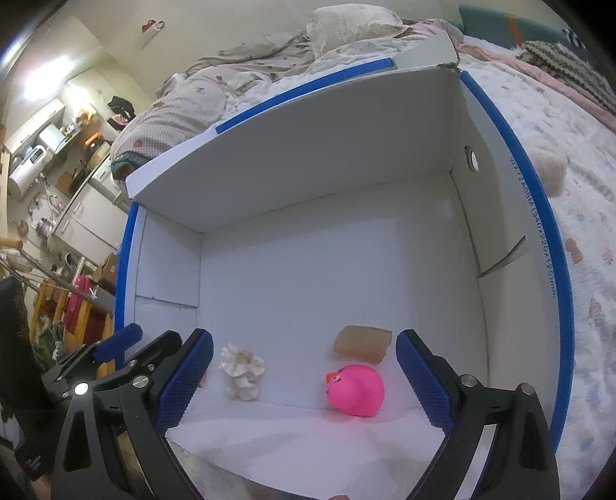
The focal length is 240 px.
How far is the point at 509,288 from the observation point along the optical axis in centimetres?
11.0

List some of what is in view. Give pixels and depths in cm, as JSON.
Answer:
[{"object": "tan translucent block", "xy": [362, 344], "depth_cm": 17.5}, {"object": "cream ruffled scrunchie", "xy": [242, 368], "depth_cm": 21.2}, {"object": "pink rubber duck", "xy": [357, 389], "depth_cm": 15.5}]

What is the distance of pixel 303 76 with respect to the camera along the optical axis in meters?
0.689

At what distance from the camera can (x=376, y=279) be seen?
0.201 meters

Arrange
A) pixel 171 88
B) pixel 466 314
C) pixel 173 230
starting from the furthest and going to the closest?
pixel 171 88, pixel 173 230, pixel 466 314

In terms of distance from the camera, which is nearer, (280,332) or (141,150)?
(280,332)

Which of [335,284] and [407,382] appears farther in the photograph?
[335,284]

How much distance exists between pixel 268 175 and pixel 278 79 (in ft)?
3.130

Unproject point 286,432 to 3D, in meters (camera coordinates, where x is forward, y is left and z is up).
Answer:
(0.147, 0.015, -0.125)

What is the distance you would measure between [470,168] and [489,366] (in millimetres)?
164

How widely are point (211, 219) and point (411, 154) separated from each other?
23.8 centimetres

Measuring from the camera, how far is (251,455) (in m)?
0.110

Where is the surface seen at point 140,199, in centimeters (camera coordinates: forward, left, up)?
(21.2, 18.8, 7.6)

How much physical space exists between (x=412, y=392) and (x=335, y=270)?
0.131 m

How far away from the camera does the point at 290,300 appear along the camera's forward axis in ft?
0.761

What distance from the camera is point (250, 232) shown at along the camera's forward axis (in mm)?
276

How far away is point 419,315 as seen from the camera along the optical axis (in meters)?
0.178

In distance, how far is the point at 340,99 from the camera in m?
0.128
